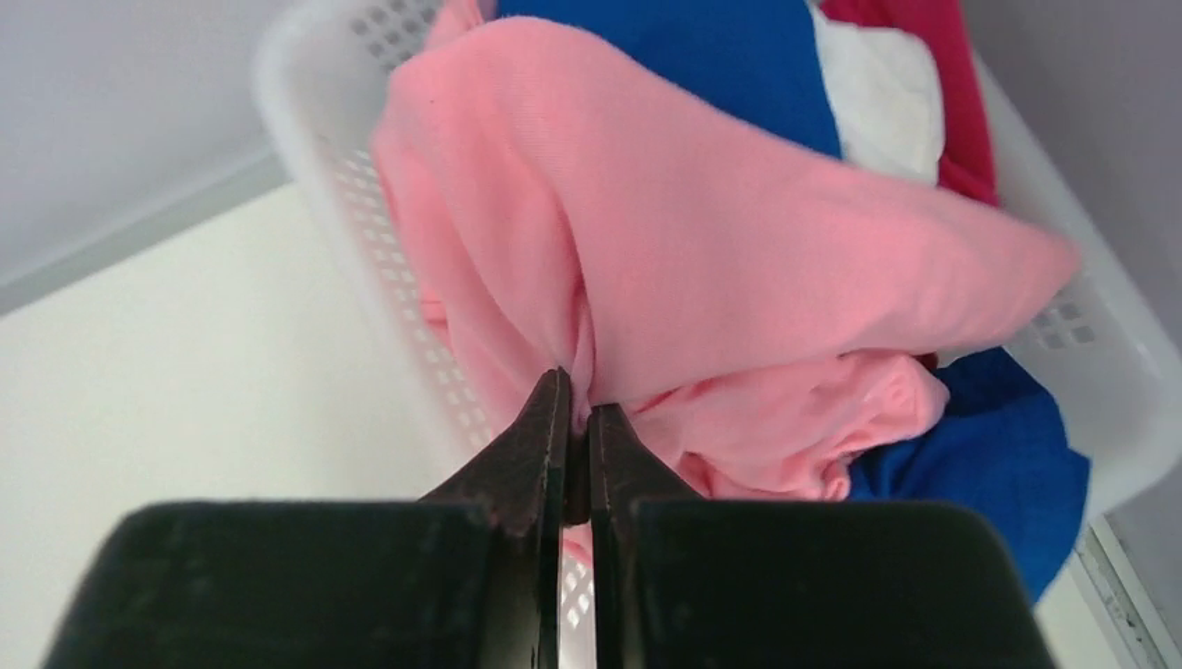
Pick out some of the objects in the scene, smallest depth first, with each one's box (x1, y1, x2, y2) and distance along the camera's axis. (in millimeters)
1. blue cloth: [498, 0, 841, 157], 203 mm
2. white cloth: [810, 3, 945, 184], 216 mm
3. blue cloth: [849, 348, 1090, 601], 229 mm
4. red cloth: [821, 0, 998, 206], 232 mm
5. white plastic basket: [255, 0, 1182, 666], 233 mm

